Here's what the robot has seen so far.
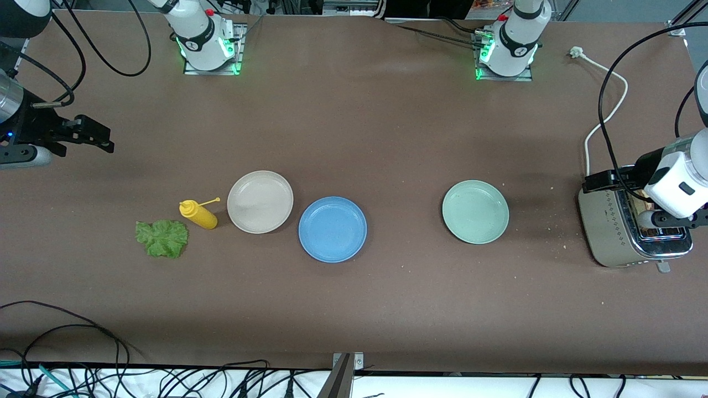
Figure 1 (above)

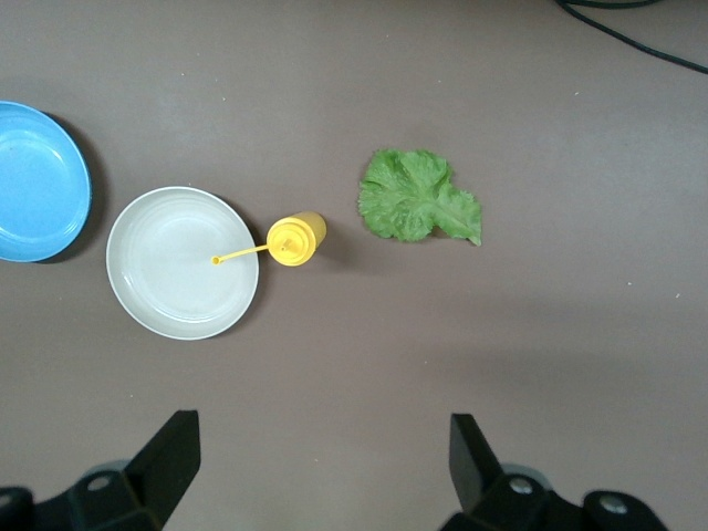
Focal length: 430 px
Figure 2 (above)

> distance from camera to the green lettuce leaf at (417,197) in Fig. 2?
About 20.8 inches
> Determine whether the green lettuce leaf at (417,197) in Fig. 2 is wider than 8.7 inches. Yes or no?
No
